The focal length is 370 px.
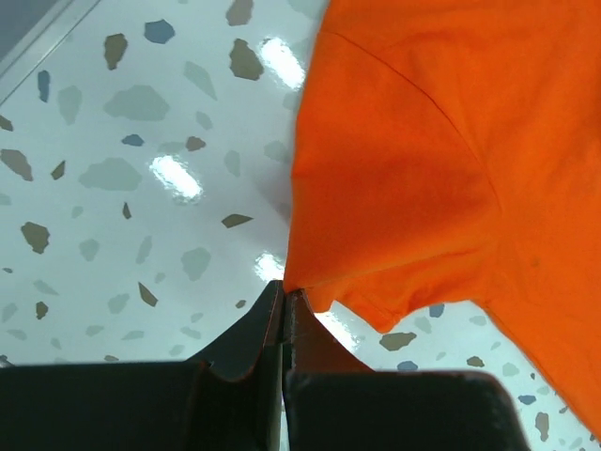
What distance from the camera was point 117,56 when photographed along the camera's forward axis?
0.649ft

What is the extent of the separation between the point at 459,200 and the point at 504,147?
4.4 cm

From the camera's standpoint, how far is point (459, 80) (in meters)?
0.219

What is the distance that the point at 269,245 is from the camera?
0.771 feet

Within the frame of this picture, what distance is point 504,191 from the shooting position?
0.239m

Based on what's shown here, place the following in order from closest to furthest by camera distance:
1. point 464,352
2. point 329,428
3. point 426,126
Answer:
1. point 329,428
2. point 426,126
3. point 464,352

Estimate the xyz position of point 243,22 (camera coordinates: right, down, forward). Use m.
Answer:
(-0.035, -0.114, 0.200)

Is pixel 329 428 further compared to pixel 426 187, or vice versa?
pixel 426 187

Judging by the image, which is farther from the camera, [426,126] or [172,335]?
[172,335]

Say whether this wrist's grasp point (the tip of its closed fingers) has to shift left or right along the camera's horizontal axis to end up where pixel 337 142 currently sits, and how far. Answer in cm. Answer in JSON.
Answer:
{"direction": "right", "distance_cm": 2.7}

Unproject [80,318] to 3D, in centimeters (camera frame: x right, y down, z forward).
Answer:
(-14.7, 5.8, 23.5)

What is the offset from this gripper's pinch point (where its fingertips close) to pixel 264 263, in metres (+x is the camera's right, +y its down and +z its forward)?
(-0.019, -0.002, 0.090)

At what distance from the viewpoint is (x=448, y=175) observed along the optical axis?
0.232m

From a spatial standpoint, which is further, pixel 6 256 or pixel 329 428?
pixel 6 256

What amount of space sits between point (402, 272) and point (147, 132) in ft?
0.590

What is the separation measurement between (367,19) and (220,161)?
11.6 centimetres

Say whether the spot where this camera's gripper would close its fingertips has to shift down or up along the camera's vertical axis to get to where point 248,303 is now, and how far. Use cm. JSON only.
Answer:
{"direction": "down", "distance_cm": 2.6}

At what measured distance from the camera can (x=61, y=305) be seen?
0.231 m

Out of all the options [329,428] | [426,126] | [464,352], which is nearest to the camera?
[329,428]

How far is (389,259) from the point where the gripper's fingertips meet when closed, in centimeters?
9.9

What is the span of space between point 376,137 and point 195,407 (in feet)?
0.684

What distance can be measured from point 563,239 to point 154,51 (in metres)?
0.288

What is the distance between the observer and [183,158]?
21.5 cm

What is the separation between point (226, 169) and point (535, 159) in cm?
19.7

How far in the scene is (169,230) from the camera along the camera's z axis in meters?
0.226

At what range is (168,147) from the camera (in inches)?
8.39

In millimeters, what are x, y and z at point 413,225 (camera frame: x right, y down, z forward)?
(67, -2, 229)
